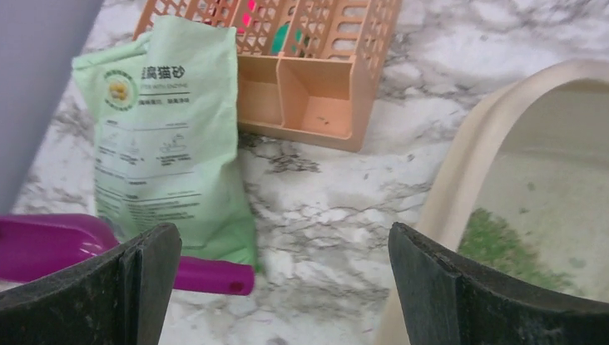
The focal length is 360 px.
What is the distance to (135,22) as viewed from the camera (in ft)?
2.107

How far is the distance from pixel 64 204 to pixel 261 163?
374mm

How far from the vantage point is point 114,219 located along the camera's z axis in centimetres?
41.0

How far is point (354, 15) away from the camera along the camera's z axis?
1.530ft

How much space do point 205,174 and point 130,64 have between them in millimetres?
162

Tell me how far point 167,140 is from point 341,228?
0.206 m

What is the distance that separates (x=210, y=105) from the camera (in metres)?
0.365

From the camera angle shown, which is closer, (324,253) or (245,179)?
(324,253)

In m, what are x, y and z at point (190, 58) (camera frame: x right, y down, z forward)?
(-0.109, -0.108, 0.342)

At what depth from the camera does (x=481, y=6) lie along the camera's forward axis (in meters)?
0.409

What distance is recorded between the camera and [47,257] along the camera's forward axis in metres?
0.256

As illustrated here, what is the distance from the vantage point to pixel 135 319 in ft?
0.346

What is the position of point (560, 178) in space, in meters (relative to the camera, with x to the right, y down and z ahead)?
(0.235, 0.006, 0.335)

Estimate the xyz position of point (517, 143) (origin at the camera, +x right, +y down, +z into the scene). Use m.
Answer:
(0.205, -0.028, 0.351)

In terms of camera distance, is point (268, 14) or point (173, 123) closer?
point (173, 123)

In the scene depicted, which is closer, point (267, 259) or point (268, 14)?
point (267, 259)

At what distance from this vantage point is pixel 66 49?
711 millimetres

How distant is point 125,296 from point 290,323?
32.2 cm

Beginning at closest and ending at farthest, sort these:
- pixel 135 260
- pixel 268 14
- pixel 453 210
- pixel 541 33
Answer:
pixel 135 260 → pixel 453 210 → pixel 541 33 → pixel 268 14

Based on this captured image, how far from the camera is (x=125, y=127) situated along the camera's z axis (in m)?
0.420

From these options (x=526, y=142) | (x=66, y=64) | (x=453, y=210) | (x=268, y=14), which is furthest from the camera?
(x=66, y=64)

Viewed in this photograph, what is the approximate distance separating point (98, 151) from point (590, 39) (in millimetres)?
544
